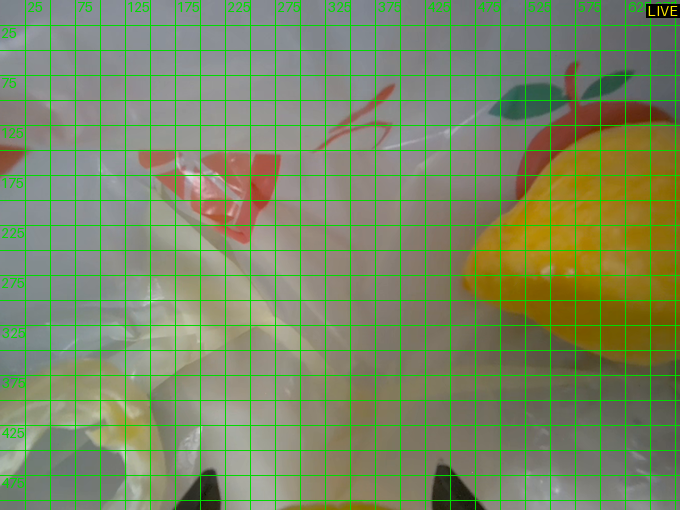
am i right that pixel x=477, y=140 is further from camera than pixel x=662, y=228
yes

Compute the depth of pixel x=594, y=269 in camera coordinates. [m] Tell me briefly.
0.096 metres, roughly.

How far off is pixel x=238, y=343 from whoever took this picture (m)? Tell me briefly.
That's 0.154 metres.

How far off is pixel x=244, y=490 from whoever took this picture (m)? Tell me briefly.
Looks like 0.142 metres.

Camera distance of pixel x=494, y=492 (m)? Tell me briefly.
Its depth is about 0.126 metres.

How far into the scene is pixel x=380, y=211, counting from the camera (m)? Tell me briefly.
I'd say 0.144 metres.

